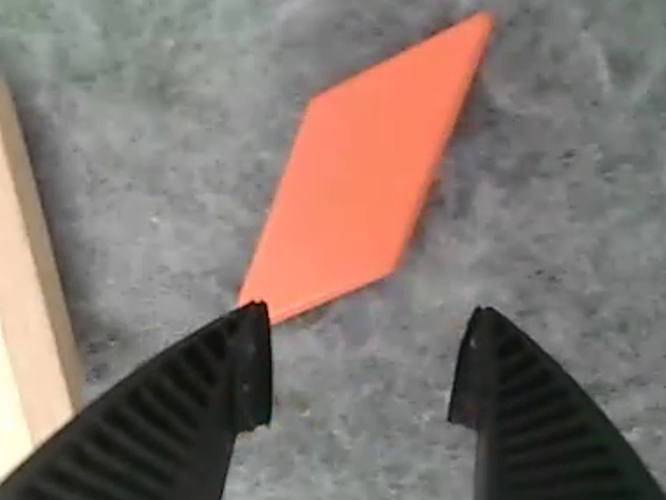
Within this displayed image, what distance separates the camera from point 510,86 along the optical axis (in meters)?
0.143

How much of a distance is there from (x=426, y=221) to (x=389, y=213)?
0.058ft

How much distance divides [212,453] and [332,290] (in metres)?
0.045

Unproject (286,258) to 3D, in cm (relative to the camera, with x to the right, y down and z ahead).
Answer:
(-0.9, 0.2, 14.9)

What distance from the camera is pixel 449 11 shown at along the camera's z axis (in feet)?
0.462

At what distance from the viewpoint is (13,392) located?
0.531 ft

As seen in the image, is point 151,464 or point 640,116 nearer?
point 151,464

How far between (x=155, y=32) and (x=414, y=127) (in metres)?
0.052

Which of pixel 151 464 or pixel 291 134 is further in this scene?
pixel 291 134

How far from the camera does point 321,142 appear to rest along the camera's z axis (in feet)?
0.476

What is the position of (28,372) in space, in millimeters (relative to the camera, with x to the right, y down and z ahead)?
(-58, 23, 153)

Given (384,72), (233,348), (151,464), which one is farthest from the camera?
(384,72)

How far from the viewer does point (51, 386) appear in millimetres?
153

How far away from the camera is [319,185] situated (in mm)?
145

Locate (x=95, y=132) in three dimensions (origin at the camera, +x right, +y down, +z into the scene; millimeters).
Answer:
(-46, -23, 150)

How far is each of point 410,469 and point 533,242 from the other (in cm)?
5.3

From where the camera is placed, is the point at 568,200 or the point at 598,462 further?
the point at 568,200

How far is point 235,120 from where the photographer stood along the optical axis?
149mm

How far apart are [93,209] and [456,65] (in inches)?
2.96

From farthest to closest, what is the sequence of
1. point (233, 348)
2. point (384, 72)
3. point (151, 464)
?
point (384, 72) → point (233, 348) → point (151, 464)

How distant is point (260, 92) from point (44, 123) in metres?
0.042

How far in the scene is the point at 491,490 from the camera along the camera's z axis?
90 mm

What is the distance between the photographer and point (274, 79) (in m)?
0.146
